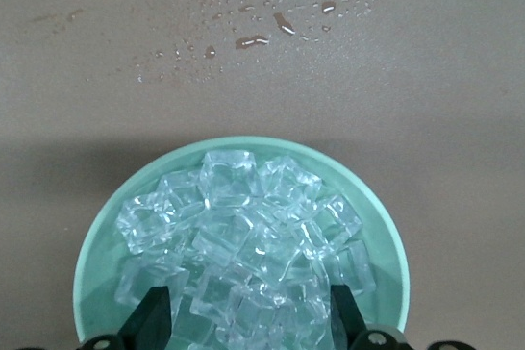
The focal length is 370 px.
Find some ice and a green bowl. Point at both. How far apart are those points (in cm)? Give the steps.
Ice: pixel (230, 183), depth ~ 16.3 cm
Green bowl: pixel (97, 314), depth ~ 15.4 cm
Offset across the image ~ 7.8 cm
Depth offset = 16.3 - 15.4 = 0.9 cm
Distance = sqrt(offset across the image**2 + depth offset**2) = sqrt(7.8**2 + 0.9**2) = 7.9 cm
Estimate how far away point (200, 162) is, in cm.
16.0
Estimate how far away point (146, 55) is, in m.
0.185
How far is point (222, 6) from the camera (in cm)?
18.4
